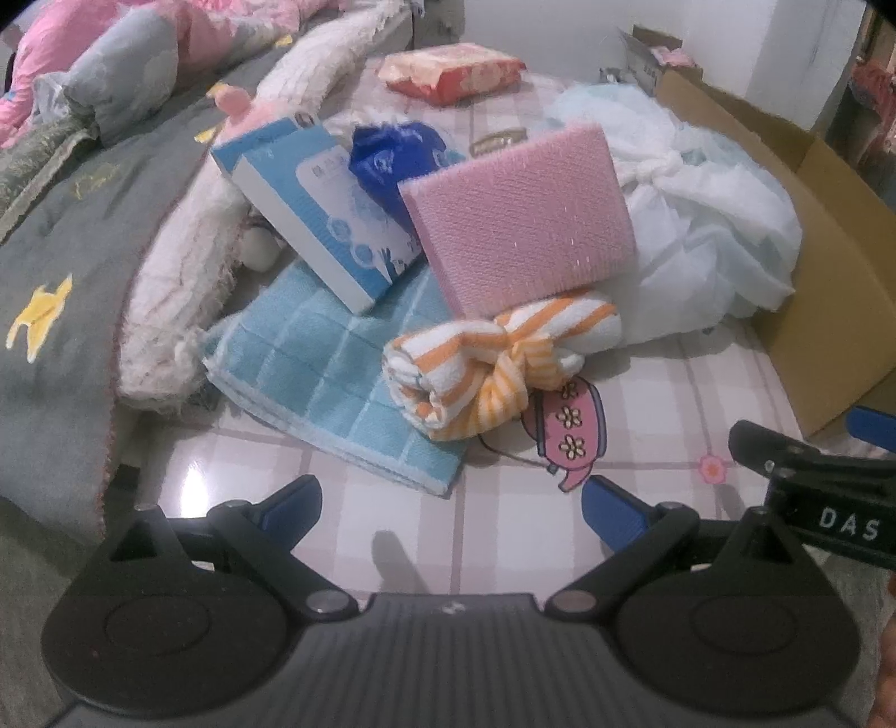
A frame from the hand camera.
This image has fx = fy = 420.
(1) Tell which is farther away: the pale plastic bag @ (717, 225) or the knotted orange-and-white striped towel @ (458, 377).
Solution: I think the pale plastic bag.
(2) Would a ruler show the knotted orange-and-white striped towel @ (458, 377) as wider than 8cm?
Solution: No.
